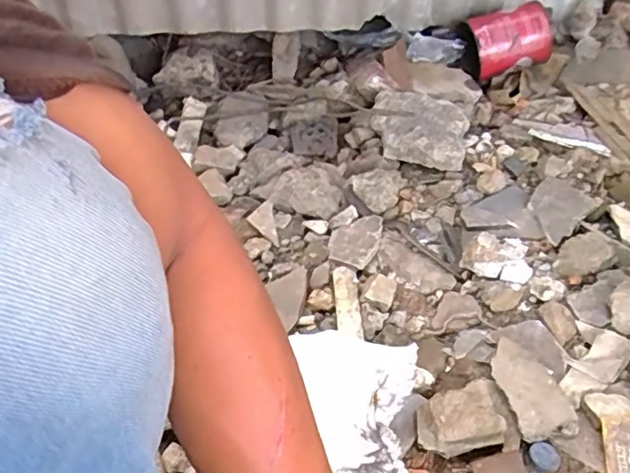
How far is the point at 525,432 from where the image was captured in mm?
530

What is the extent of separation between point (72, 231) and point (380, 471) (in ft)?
1.173

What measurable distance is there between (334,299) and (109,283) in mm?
512

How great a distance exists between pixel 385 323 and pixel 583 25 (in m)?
0.694

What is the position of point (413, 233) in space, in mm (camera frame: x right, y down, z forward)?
(129, -3, 739)

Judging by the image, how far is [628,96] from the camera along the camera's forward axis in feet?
2.885

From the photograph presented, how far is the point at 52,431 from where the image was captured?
0.172m

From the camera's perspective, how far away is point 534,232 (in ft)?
2.383

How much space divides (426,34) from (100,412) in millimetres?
957

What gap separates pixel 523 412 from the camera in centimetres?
54.0

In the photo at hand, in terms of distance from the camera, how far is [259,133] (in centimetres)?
92.5

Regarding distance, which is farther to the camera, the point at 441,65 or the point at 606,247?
the point at 441,65

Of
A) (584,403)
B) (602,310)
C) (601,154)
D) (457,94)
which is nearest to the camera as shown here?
(584,403)

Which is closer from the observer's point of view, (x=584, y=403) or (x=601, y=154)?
(x=584, y=403)

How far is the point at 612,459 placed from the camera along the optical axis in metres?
0.509

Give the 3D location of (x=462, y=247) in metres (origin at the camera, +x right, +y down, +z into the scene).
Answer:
(0.186, 0.014, 0.707)

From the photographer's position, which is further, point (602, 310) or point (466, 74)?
point (466, 74)

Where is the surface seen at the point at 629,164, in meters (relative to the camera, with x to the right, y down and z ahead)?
(0.436, -0.099, 0.766)

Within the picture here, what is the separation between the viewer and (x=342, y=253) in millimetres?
713

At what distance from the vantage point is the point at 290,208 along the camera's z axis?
79.6cm

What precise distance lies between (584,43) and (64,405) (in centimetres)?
103.1

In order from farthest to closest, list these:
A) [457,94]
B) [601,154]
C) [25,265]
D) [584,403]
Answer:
[457,94], [601,154], [584,403], [25,265]

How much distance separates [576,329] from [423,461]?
238 millimetres
